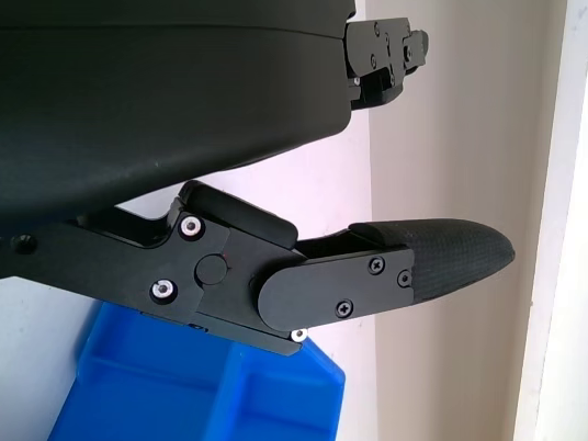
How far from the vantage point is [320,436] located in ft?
0.828

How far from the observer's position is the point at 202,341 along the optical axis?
0.161 metres

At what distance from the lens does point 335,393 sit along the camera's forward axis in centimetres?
26.2

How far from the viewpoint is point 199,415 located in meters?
0.150

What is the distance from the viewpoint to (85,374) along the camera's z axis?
165mm
